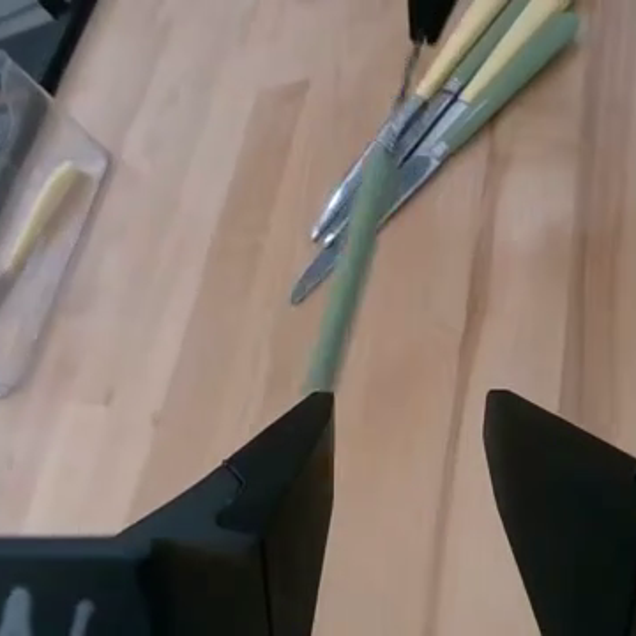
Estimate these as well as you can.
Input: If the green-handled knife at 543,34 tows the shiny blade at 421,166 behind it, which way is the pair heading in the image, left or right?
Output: Right.
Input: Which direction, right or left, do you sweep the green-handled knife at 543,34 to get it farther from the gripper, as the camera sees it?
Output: Right.
